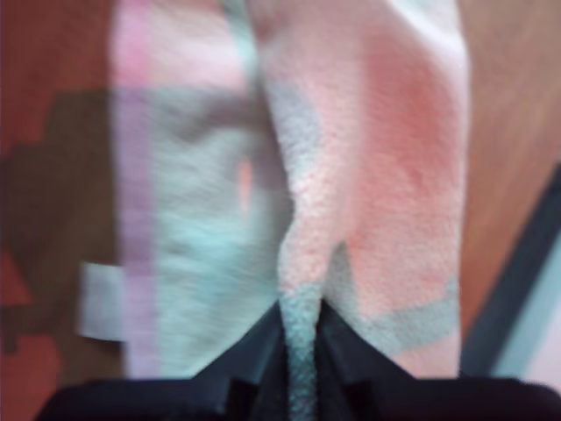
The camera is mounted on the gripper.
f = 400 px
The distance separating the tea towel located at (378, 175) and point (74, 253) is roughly 128 mm.
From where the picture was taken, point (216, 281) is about 167 mm away.
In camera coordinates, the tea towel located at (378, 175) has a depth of 158 mm.
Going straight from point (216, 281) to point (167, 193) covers 42 mm.
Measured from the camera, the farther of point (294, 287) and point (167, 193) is point (167, 193).
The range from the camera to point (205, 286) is 167 mm.
